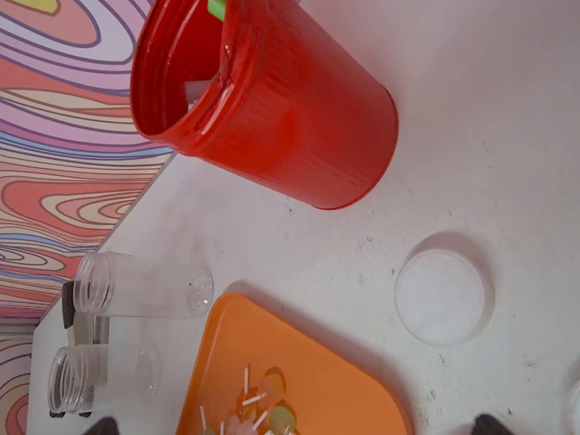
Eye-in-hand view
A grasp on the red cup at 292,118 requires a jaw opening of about 10.2 centimeters.
